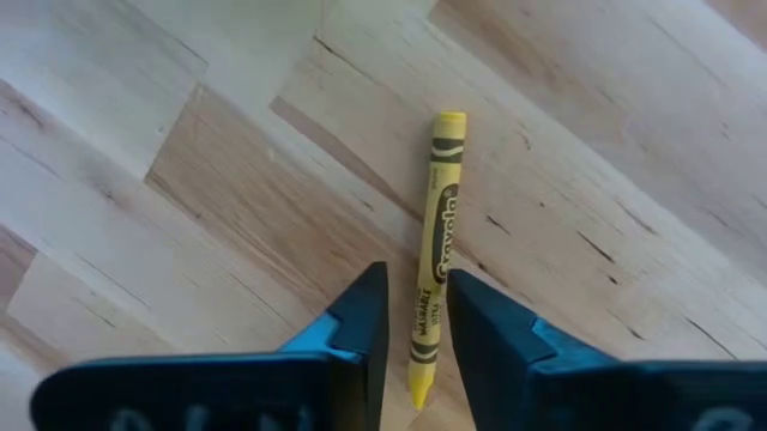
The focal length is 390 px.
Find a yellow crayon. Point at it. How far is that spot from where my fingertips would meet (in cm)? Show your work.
Where the fingertips would meet: at (428, 282), depth ≈ 10.9 cm
Yellow crayon: at (451, 121), depth ≈ 10.6 cm
Forward = object depth - fingertip depth = 10.6 - 10.9 = -0.3 cm
Right of the fingertips ≈ 0.6 cm
Down from the fingertips ≈ -4.4 cm
Total distance = √(forward² + right² + down²) = √((-0.3)² + 0.6² + (-4.4)²) = 4.5 cm
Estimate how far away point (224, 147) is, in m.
0.12
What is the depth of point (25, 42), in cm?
11.8
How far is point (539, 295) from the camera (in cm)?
11.8
